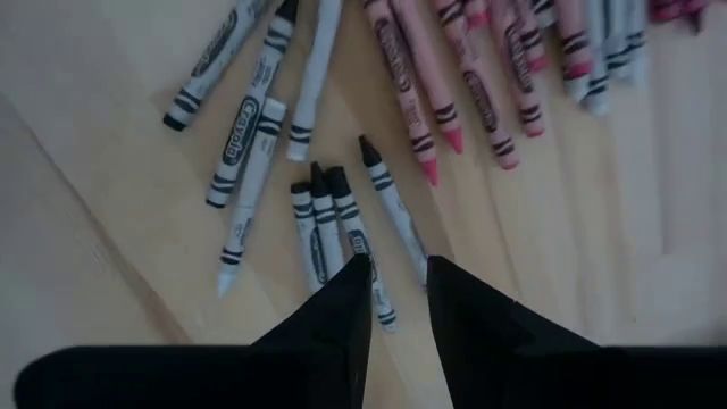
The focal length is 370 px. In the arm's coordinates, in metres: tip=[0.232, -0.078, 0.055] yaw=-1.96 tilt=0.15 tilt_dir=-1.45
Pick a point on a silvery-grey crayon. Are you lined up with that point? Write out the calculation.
Silvery-grey crayon: pixel (347, 208)
Spot straight below the gripper: (369, 206)
Gap right in the image ≈ -0.011 m
Gap up in the image ≈ 0.001 m
Image right, in the arm's axes = (cos(yaw), sin(yaw)) = (cos(-1.96), sin(-1.96)) = (-0.379, -0.925)
Image up, in the arm's axes = (-sin(yaw), cos(yaw)) = (0.925, -0.379)
Move = gap right × image right + gap up × image up = -0.011 × (-0.379, -0.925) + 0.001 × (0.925, -0.379) = (0.005, 0.010) m
New position = tip + move = (0.232, -0.078) + (0.005, 0.010) = (0.237, -0.068) m
Distance to move = √(0.005² + 0.010²) = 0.011 m
Lined up (within 0.02 m)? 0.011 < 0.02, so yes
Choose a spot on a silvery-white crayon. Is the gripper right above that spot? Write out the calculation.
Silvery-white crayon: pixel (231, 35)
Spot straight below the gripper: (369, 206)
Gap right in the image ≈ -0.054 m
Gap up in the image ≈ 0.071 m
Image right, in the arm's axes = (cos(yaw), sin(yaw)) = (cos(-1.96), sin(-1.96)) = (-0.379, -0.925)
Image up, in the arm's axes = (-sin(yaw), cos(yaw)) = (0.925, -0.379)
Move = gap right × image right + gap up × image up = -0.054 × (-0.379, -0.925) + 0.071 × (0.925, -0.379) = (0.086, 0.023) m
New position = tip + move = (0.232, -0.078) + (0.086, 0.023) = (0.318, -0.055) m
Distance to move = √(0.086² + 0.023²) = 0.089 m
Lined up (within 0.02 m)? 0.089 ≥ 0.02, so no
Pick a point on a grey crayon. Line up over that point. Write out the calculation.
Grey crayon: pixel (314, 257)
Spot straight below the gripper: (369, 206)
Gap right in the image ≈ -0.026 m
Gap up in the image ≈ -0.021 m
Image right, in the arm's axes = (cos(yaw), sin(yaw)) = (cos(-1.96), sin(-1.96)) = (-0.379, -0.925)
Image up, in the arm's axes = (-sin(yaw), cos(yaw)) = (0.925, -0.379)
Move = gap right × image right + gap up × image up = -0.026 × (-0.379, -0.925) + (-0.021) × (0.925, -0.379) = (-0.010, 0.032) m
New position = tip + move = (0.232, -0.078) + (-0.010, 0.032) = (0.222, -0.046) m
Distance to move = √((-0.010)² + 0.032²) = 0.034 m
Lined up before the move (within 0.02 m)? 0.034 ≥ 0.02, so no
